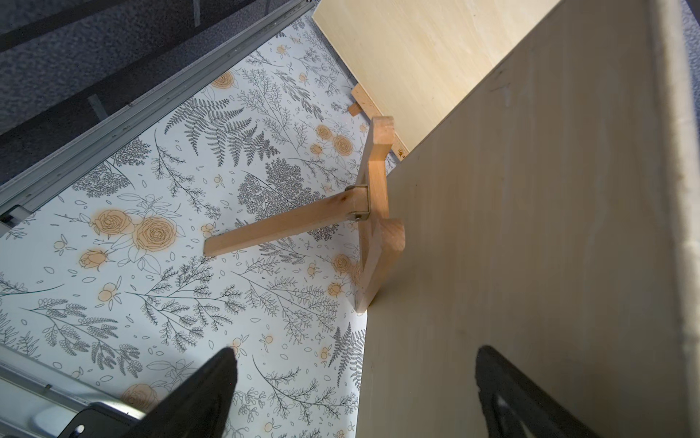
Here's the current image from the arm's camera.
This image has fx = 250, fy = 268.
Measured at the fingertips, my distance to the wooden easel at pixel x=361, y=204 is 11.1 cm.
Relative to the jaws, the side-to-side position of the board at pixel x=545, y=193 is 8.1 cm right.
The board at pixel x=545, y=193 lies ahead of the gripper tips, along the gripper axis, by 3.5 cm.
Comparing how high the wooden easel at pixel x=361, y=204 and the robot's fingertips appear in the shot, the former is higher.
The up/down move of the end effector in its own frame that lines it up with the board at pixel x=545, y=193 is 4.9 cm up.
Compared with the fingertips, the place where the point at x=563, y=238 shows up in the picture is higher.
